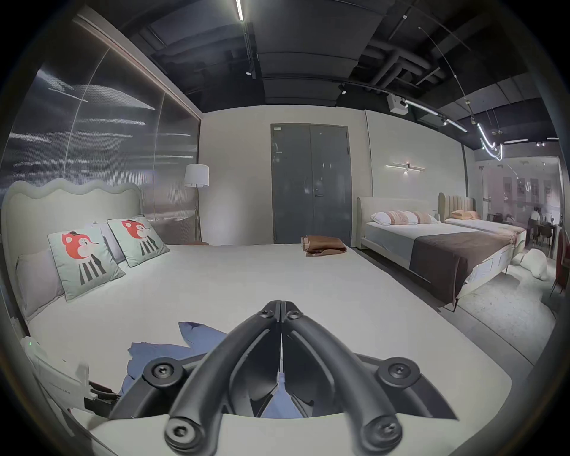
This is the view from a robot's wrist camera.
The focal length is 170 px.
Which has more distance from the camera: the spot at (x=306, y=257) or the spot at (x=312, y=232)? The spot at (x=312, y=232)
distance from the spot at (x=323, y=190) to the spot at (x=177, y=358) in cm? 298cm
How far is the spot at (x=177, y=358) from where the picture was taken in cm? 26cm
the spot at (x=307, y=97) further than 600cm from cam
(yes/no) No
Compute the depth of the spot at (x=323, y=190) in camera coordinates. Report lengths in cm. 291cm
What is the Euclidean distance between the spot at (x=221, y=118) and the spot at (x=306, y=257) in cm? 314cm
